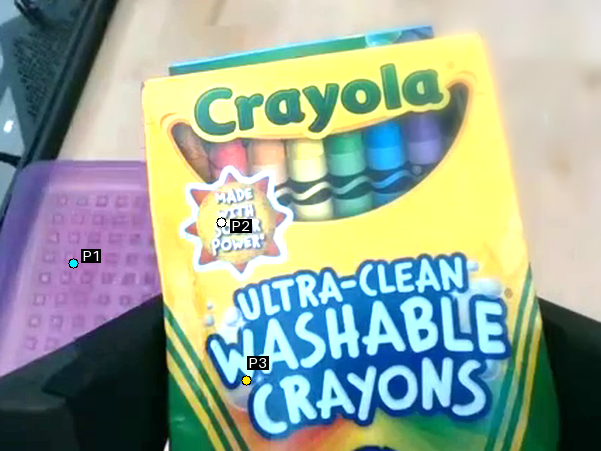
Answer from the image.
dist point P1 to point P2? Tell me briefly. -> Roughly 331 mm.
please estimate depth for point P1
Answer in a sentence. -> Its depth is about 369 mm.
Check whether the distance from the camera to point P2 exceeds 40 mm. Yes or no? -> yes
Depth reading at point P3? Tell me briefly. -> 81 mm, roughly.
